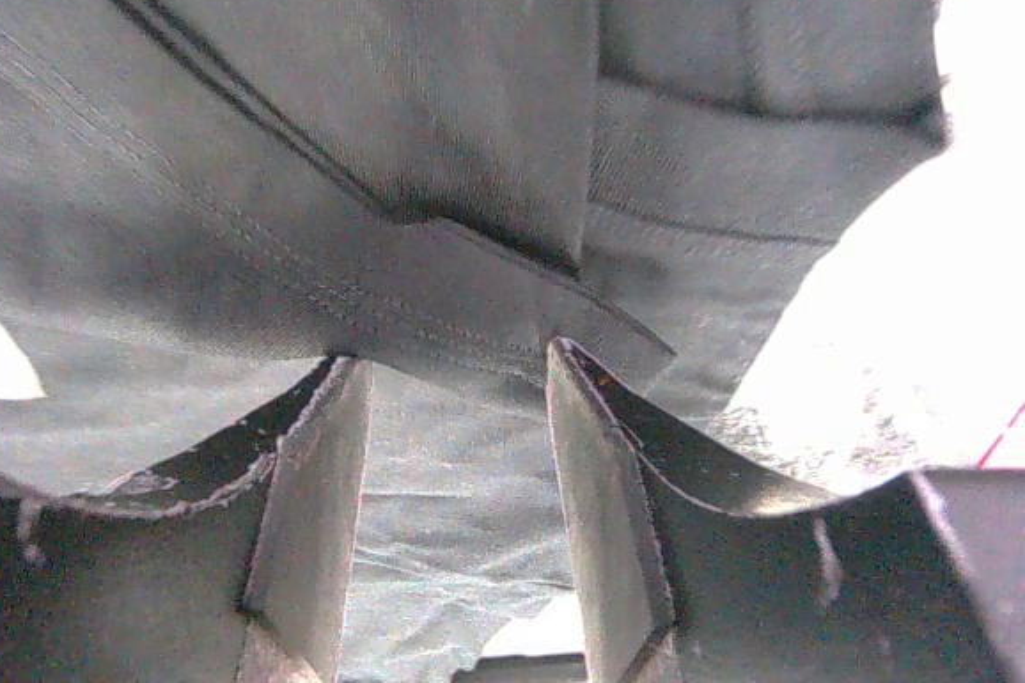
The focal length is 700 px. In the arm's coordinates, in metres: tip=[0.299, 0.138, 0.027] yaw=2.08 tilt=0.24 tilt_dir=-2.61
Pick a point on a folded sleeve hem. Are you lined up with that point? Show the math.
Folded sleeve hem: pixel (476, 284)
Going straight down, the gripper lands at: (456, 333)
Error right in the image: about 0.005 m
Error up in the image: about 0.011 m
Image right, in the arm's axes = (cos(yaw), sin(yaw)) = (cos(2.08), sin(2.08)) = (-0.487, 0.873)
Image up, in the arm's axes = (-sin(yaw), cos(yaw)) = (-0.873, -0.487)
Move = error right * image right + error up * image up = 0.005 * (-0.487, 0.873) + 0.011 * (-0.873, -0.487) = (-0.012, -0.001) m
New position = tip + move = (0.299, 0.138) + (-0.012, -0.001) = (0.287, 0.137) m
Length of the move = sqrt((-0.012)^2 + (-0.001)^2) = 0.012 m
Lined up (within 0.02 m)? 0.012 < 0.02, so yes
